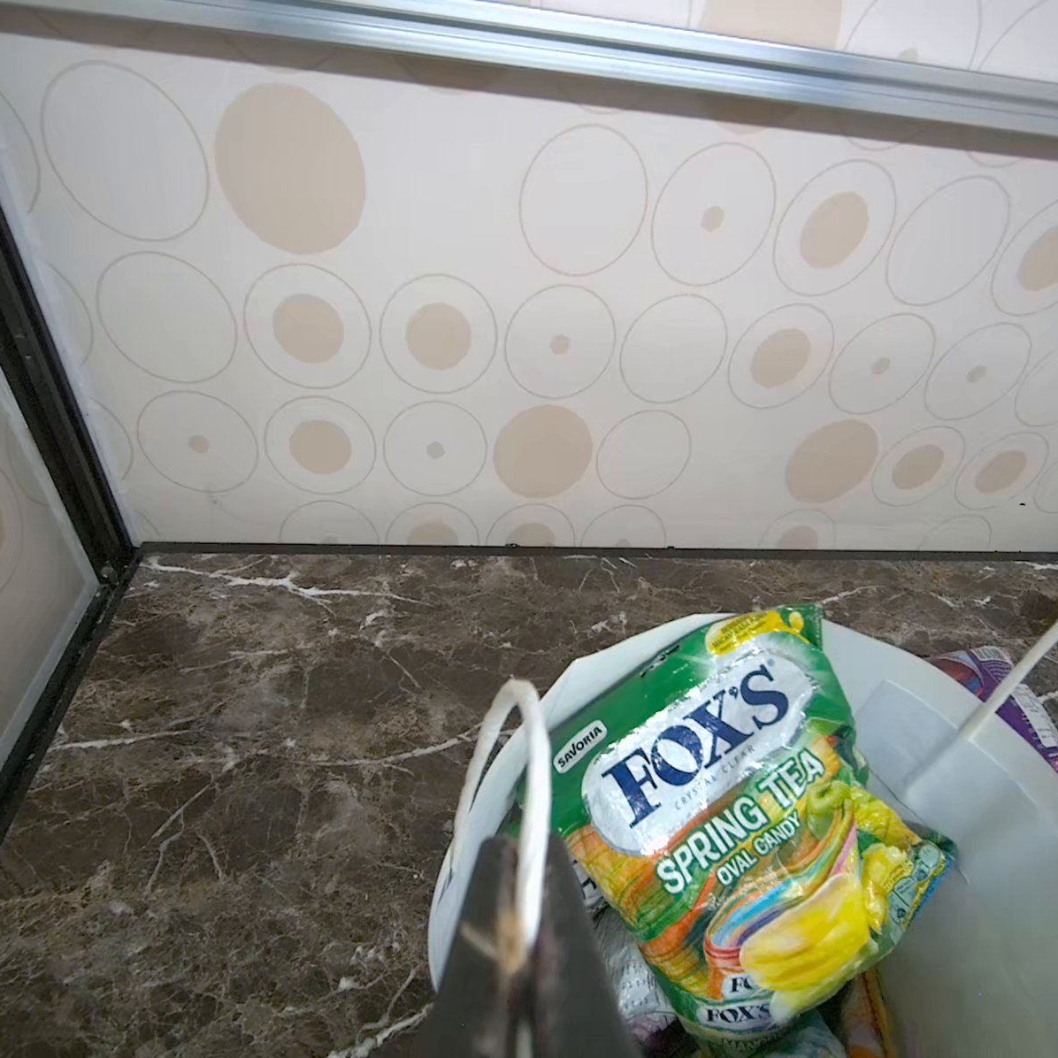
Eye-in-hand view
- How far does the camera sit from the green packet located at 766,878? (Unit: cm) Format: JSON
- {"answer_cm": 20}
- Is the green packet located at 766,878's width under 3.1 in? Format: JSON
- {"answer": false}
